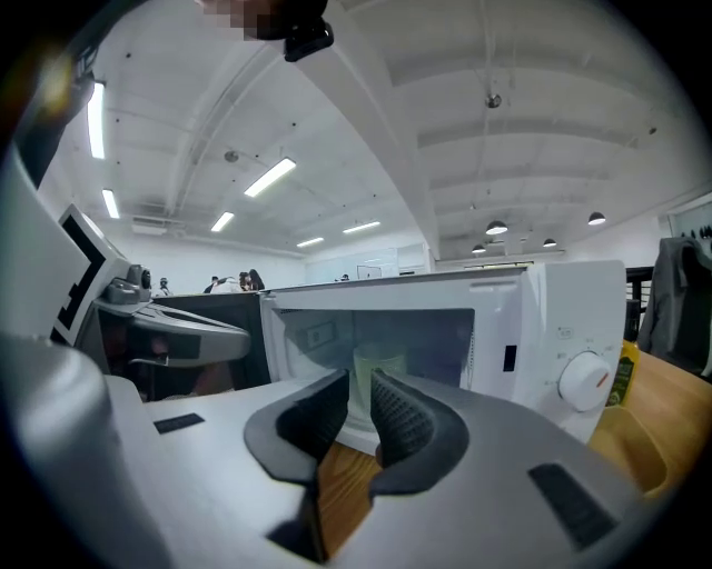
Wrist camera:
distance from camera to the surface at 484,272? (Unit: m)
=> 0.12
quick q: the surface at 451,183 farther from cam than the surface at 471,212? (yes/no)
=> no
How far is the surface at 292,220 from me, looking through this camera? (Unit: m)
=> 5.93
Tell me which of the surface at 501,183 and the surface at 317,145 is more distant from the lens.
=> surface at 501,183
How far from the camera would you say the surface at 460,146 is? (Unit: m)
=> 2.63
